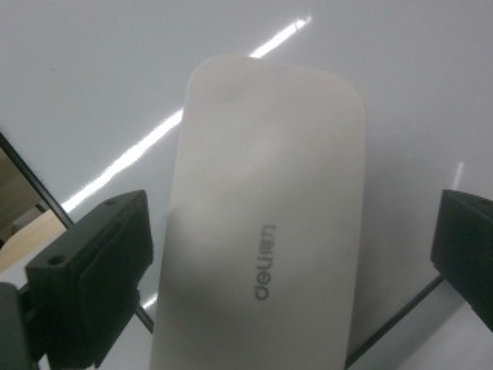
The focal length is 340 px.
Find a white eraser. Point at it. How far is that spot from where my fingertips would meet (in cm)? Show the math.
Where the fingertips would meet: at (286, 207), depth ~ 11.4 cm
White eraser: at (270, 215), depth ~ 10.6 cm
Forward = object depth - fingertip depth = 10.6 - 11.4 = -0.8 cm
Right of the fingertips ~ -0.6 cm
Down from the fingertips ~ 0.2 cm
Straight-line distance = sqrt(forward**2 + right**2 + down**2) = sqrt((-0.8)**2 + (-0.6)**2 + 0.2**2) = 1.0 cm
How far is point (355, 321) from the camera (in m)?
0.136
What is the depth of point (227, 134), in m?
0.111
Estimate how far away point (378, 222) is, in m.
0.137
